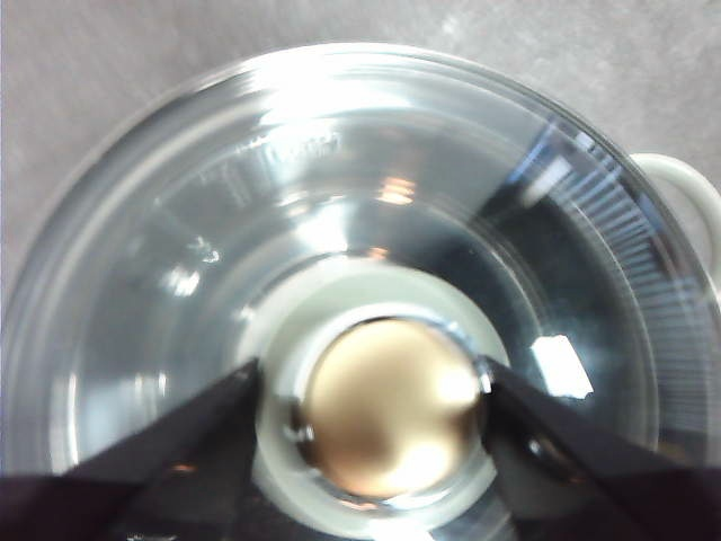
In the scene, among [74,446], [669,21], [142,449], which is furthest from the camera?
[669,21]

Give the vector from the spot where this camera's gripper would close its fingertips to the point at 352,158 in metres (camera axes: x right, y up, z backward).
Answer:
(-0.006, 0.067, -0.050)

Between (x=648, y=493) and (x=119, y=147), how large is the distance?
0.548ft

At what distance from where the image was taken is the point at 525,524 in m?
0.105

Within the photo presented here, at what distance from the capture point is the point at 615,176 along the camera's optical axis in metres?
0.179

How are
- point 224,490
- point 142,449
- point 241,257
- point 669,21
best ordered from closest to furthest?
point 142,449, point 224,490, point 241,257, point 669,21

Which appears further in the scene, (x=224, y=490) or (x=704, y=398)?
(x=704, y=398)

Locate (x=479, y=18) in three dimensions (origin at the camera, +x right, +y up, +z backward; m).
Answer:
(0.074, 0.169, -0.343)

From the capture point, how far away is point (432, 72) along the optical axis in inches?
7.10

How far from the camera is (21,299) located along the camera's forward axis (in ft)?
0.514

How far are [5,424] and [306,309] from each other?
101 mm

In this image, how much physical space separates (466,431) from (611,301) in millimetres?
104

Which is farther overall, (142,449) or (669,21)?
(669,21)

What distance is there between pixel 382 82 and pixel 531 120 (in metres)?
0.054

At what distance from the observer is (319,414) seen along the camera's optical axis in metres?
0.107

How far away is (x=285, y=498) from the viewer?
121 mm

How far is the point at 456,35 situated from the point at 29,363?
1.004 feet

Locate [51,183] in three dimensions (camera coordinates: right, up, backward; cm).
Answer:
(-18.9, 5.2, -30.6)

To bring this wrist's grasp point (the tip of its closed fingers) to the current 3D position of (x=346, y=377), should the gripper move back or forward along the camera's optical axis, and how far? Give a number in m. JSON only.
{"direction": "back", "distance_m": 0.025}

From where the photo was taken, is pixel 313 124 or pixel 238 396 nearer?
pixel 238 396

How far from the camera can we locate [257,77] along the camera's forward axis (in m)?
0.169

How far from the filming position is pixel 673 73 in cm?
34.8

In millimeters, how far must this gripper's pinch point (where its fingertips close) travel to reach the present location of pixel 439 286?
31

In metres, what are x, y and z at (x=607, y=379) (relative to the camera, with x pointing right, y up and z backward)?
(0.086, -0.039, -0.186)

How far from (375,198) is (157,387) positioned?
0.102 metres

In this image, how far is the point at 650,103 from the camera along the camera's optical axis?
34.4cm

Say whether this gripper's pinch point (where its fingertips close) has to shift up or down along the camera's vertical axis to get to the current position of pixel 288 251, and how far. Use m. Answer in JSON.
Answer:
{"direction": "up", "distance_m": 0.034}
